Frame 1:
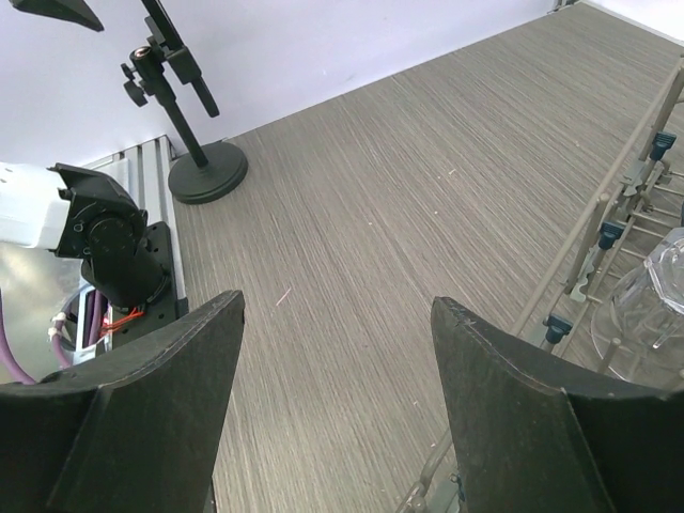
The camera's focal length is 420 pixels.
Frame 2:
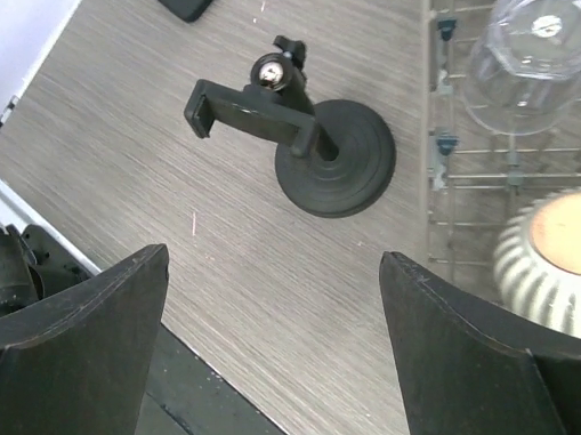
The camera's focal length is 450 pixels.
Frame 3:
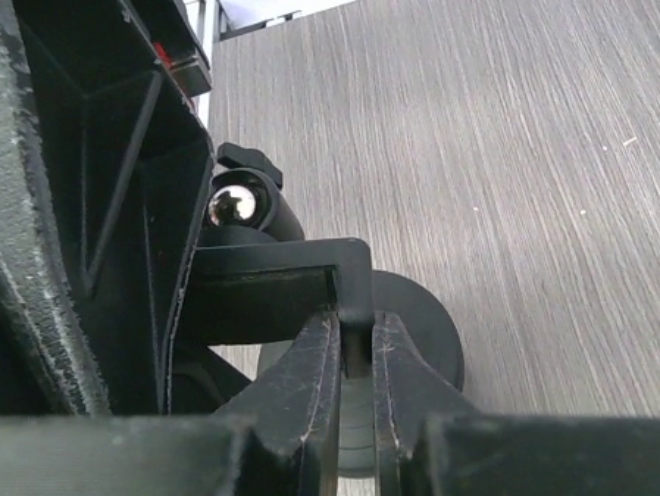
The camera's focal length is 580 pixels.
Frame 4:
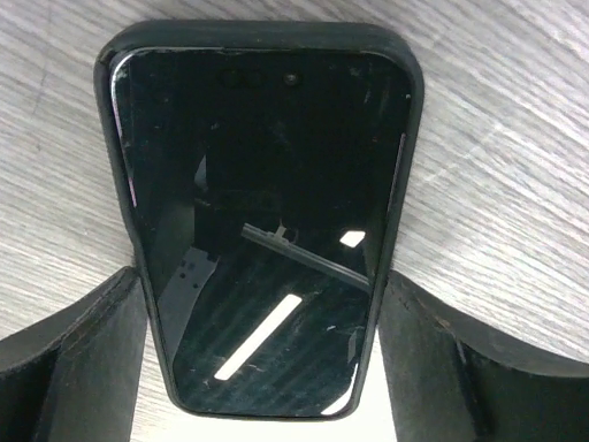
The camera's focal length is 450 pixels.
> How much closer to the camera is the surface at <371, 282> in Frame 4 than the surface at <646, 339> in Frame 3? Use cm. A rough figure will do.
19
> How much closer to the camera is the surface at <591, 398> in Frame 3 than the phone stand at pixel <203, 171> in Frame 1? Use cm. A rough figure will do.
25
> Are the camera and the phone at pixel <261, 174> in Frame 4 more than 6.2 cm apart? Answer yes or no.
Yes.
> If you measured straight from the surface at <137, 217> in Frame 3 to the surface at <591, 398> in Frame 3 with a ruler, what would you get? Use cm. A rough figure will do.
29
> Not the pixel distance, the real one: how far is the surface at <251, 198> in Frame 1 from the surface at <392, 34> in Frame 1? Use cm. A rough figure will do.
38
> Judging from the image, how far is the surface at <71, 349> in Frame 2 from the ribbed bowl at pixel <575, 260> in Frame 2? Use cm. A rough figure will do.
24
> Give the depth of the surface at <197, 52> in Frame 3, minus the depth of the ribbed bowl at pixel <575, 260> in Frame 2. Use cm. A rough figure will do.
-9
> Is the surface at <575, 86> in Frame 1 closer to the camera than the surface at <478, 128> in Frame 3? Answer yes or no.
No.
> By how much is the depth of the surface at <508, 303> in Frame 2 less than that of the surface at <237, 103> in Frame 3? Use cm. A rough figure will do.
28
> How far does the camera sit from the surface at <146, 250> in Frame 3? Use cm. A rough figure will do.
12
